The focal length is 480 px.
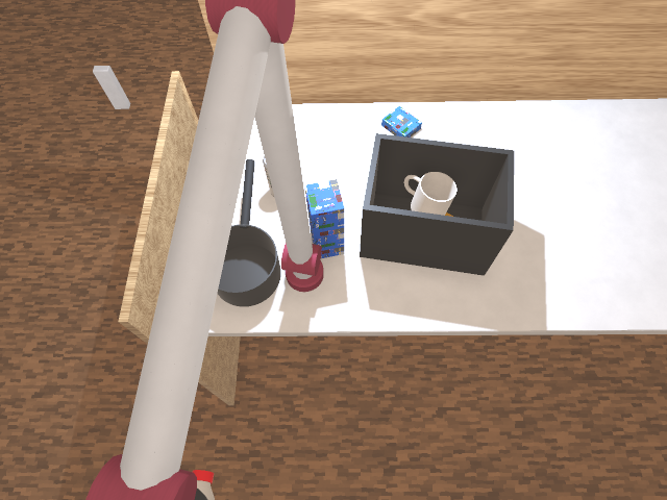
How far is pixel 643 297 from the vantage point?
1103 mm

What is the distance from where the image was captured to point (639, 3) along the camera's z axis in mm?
1108

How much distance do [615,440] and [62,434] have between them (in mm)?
2161

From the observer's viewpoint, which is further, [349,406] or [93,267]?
[93,267]

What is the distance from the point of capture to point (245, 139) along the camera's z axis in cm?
47.6

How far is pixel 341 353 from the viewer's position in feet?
6.611

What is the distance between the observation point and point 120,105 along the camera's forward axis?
2639 millimetres

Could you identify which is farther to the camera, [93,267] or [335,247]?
[93,267]

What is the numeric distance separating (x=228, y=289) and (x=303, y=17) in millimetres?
672

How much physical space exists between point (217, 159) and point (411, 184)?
79.1 cm

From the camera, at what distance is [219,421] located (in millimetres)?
1902

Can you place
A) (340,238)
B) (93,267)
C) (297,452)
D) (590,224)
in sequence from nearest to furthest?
1. (340,238)
2. (590,224)
3. (297,452)
4. (93,267)

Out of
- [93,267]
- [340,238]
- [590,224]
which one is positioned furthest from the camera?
[93,267]

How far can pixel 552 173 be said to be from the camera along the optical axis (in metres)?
1.265

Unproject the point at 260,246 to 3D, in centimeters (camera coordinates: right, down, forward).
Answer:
(-18.1, -0.9, 118.0)

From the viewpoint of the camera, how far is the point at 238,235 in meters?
1.141

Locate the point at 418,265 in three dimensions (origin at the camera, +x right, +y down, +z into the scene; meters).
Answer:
(0.204, 0.036, 1.148)

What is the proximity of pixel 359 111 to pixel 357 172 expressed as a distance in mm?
213

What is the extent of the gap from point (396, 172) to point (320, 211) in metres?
0.269

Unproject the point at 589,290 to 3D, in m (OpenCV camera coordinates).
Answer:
(0.596, 0.094, 1.114)

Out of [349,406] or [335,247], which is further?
[349,406]

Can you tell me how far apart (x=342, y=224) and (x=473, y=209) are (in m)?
0.384

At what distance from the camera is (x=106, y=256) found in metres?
2.248
